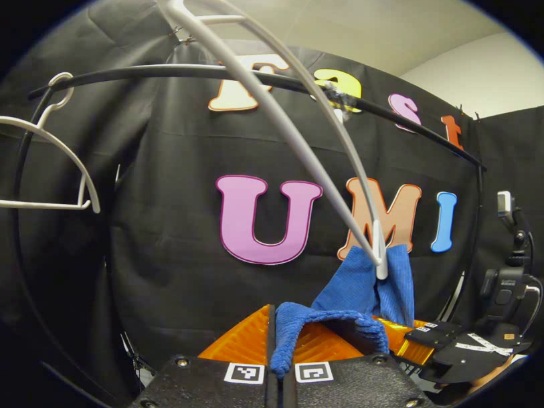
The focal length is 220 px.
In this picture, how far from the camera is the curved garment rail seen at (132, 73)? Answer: 14.9 cm
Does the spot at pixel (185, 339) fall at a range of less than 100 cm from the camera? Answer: Yes
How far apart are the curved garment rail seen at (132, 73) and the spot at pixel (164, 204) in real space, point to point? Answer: 47.1 cm
